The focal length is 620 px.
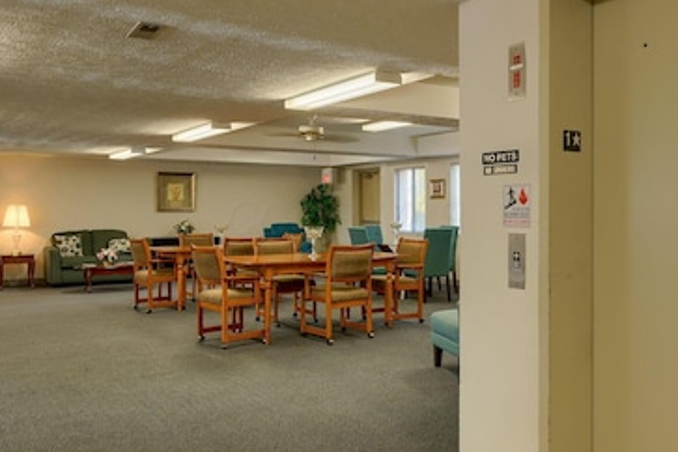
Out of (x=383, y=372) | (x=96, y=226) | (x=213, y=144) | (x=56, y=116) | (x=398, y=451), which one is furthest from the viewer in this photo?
(x=96, y=226)

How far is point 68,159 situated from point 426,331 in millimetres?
7806

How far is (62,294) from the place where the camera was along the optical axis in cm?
952

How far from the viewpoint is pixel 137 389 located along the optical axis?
173 inches

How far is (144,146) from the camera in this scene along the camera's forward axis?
942cm

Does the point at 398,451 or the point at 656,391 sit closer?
the point at 656,391

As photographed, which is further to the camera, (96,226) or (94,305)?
(96,226)

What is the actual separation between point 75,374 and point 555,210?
398cm

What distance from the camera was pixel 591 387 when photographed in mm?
2526

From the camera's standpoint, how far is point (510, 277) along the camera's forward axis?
8.24 ft

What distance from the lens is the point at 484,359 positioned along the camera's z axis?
267cm

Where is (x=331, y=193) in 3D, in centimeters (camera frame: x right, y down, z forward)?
(-16, -71, 1335)

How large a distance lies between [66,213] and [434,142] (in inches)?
260

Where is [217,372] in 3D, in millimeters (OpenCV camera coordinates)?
(-947, 1144, 4844)

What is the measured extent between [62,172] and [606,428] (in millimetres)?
10613

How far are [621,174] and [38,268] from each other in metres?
10.6

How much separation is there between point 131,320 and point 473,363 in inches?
212

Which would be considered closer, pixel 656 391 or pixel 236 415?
pixel 656 391

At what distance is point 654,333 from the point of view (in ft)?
7.61

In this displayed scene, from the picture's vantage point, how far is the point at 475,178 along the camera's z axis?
2.69m

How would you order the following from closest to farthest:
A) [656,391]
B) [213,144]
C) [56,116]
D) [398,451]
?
[656,391]
[398,451]
[56,116]
[213,144]

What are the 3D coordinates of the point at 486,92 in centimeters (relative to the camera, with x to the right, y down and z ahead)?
(63, -57, 262)

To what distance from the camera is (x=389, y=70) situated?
4.40 metres
